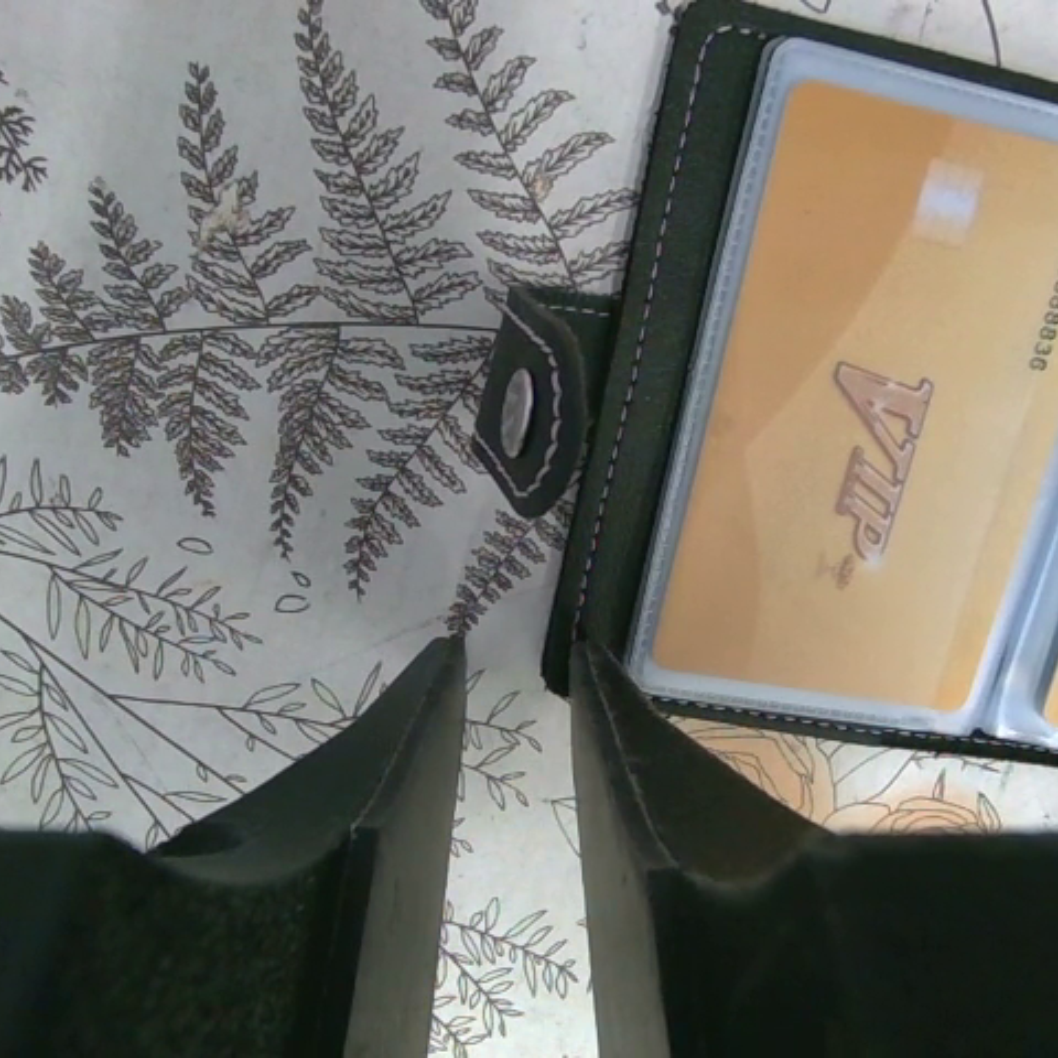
### If the gold credit card at (940, 221) had to be moved to sit on the centre marker, should it go left or right?
left

### To make the centring error on the card holder at (1019, 497) worse, should the camera be rotated left or right?
left

